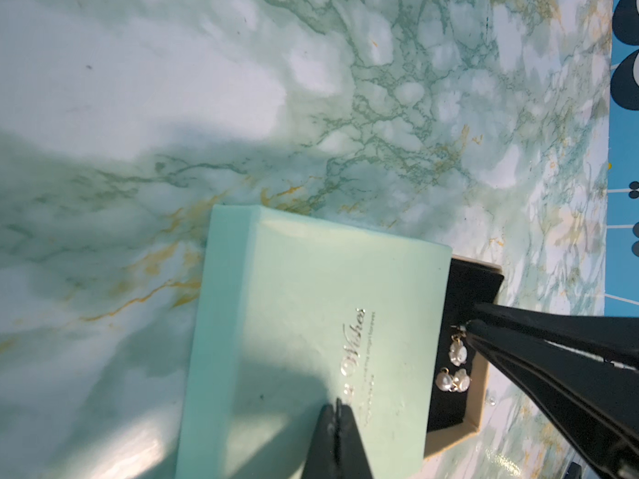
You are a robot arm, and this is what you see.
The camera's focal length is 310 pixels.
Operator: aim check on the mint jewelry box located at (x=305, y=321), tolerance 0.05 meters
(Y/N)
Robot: Y.
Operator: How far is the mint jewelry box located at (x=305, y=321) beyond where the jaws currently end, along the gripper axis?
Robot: Approximately 10 millimeters.
